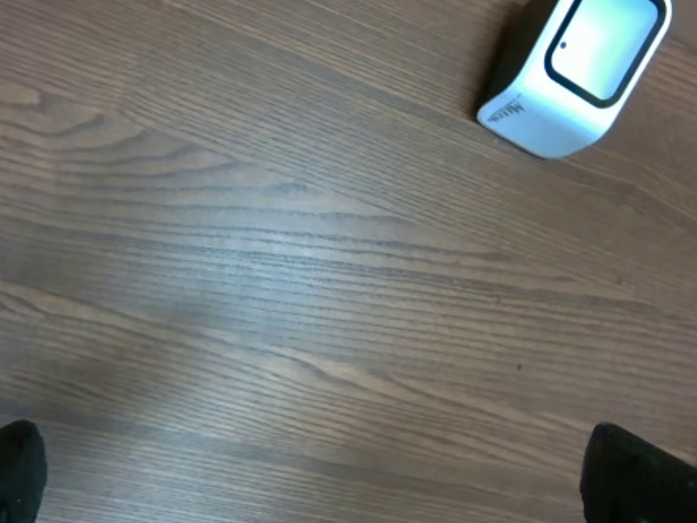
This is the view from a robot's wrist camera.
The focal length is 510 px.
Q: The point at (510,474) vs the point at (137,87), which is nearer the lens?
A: point at (137,87)
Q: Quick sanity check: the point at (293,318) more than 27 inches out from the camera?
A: nope
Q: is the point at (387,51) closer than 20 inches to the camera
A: yep
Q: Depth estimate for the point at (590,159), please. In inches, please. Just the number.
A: 18.9
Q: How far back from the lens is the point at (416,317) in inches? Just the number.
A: 16.1
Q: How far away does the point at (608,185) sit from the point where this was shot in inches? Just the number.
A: 19.1
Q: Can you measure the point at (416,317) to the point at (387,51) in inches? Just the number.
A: 8.3
